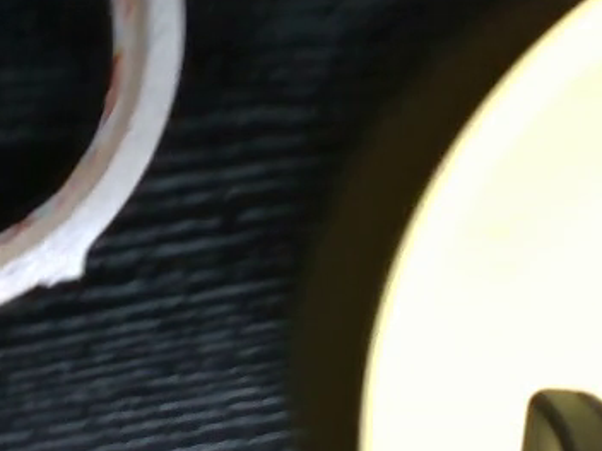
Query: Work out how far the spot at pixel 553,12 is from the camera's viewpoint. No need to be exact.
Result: 21 cm.
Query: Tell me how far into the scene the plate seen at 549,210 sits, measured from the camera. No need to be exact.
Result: 21 cm.
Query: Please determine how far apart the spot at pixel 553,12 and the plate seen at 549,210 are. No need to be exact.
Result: 4 cm.
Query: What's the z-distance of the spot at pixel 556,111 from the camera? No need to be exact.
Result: 21 cm.
